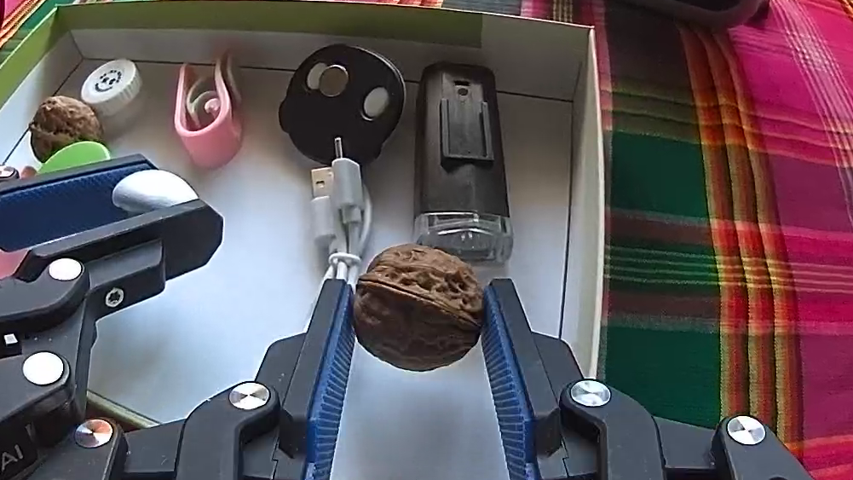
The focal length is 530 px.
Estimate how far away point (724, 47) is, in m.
0.21
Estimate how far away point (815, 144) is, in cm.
17.2
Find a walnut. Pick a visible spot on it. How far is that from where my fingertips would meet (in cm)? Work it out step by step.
Where the fingertips would meet: at (416, 308), depth ≈ 12.9 cm
Walnut: at (417, 301), depth ≈ 10.7 cm
Ahead = object depth - fingertip depth = 10.7 - 12.9 = -2.2 cm
Right of the fingertips ≈ 0.0 cm
Down from the fingertips ≈ -0.8 cm
Total distance = sqrt(ahead^2 + right^2 + down^2) = sqrt((-2.2)^2 + 0.0^2 + (-0.8)^2) = 2.3 cm
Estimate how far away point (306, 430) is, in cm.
7.3
